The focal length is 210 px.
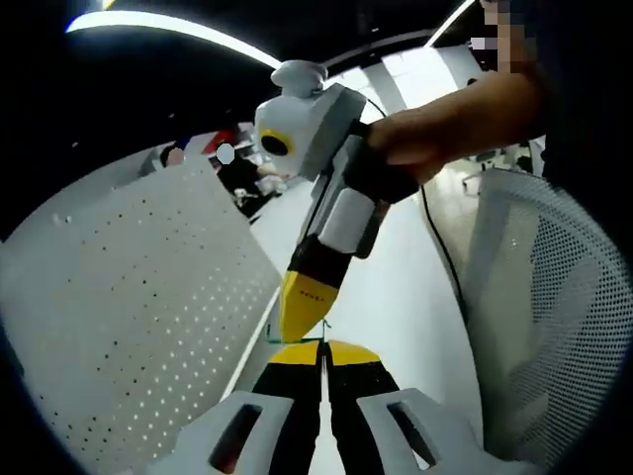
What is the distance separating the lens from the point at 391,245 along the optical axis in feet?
1.424

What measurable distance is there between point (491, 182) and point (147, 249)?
0.462 meters

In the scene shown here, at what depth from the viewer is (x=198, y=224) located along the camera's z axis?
342 mm

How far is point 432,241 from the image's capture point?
0.373 m

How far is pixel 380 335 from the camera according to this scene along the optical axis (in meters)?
0.265

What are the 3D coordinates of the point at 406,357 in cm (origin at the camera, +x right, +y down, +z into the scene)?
(10.7, 14.2, 21.6)

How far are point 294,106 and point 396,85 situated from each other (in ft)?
17.071

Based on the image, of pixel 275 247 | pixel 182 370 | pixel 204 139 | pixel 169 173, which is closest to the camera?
pixel 182 370

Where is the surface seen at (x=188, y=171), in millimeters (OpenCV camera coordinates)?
(-261, -142, 342)

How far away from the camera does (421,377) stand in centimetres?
18.3

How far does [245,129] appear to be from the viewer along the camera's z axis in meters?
4.374

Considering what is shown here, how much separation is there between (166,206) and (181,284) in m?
0.135

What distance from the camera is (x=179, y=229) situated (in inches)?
11.93

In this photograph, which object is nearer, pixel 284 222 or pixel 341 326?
pixel 341 326

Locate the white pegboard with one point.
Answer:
(130, 297)

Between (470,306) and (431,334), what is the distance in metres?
0.067

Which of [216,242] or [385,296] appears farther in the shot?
[216,242]

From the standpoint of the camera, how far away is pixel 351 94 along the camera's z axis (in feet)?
0.386
